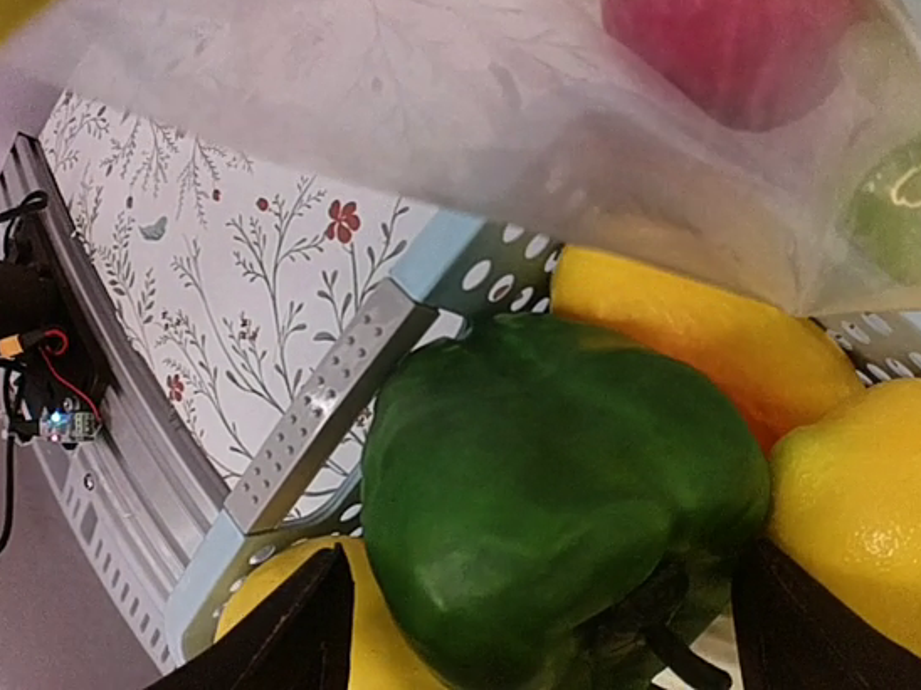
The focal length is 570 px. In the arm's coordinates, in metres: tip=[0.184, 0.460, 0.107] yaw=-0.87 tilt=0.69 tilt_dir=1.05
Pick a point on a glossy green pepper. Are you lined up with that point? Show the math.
Glossy green pepper: at (563, 497)
Spot straight below the gripper: (542, 576)
Offset right in the image ≈ 0.009 m
Offset up in the image ≈ 0.019 m
Image right, in the arm's axes = (cos(yaw), sin(yaw)) = (cos(-0.87), sin(-0.87)) = (0.645, -0.764)
Image up, in the arm's axes = (-sin(yaw), cos(yaw)) = (0.764, 0.645)
Move = offset right · image right + offset up · image up = 0.009 · (0.645, -0.764) + 0.019 · (0.764, 0.645) = (0.020, 0.005) m
Target = tip + move = (0.184, 0.460) + (0.020, 0.005) = (0.204, 0.465) m
Length of the move = √(0.020² + 0.005²) = 0.021 m
Lined up (within 0.02 m)? 0.021 ≥ 0.02, so no
